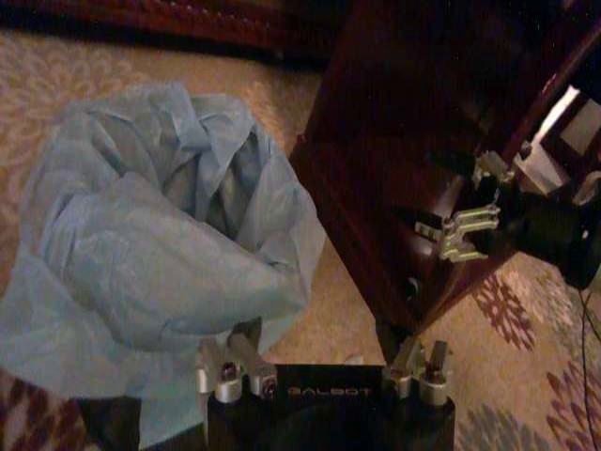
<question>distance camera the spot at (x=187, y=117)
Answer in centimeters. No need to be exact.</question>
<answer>33 centimeters</answer>
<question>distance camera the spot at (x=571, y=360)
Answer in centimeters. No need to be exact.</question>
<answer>88 centimeters</answer>
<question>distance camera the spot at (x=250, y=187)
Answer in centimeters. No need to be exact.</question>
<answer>38 centimeters</answer>
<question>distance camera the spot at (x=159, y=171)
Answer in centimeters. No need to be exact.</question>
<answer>33 centimeters</answer>
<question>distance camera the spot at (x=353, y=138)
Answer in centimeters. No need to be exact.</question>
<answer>86 centimeters</answer>
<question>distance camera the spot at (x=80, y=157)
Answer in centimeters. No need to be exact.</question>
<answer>24 centimeters</answer>
